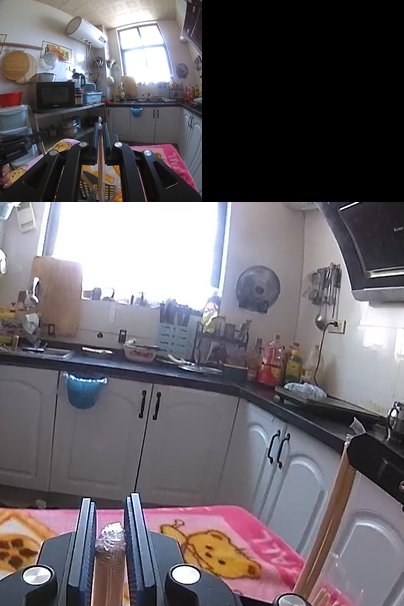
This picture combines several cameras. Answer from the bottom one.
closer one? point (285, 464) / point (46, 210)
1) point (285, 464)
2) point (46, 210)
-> 1) point (285, 464)
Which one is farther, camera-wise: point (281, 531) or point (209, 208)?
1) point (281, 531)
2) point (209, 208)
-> 2) point (209, 208)
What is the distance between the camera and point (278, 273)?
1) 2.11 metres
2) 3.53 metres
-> 1) 2.11 metres
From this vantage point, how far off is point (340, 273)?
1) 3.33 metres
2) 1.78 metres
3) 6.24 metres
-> 2) 1.78 metres
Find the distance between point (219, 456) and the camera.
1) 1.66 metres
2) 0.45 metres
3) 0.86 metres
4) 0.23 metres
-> 1) 1.66 metres
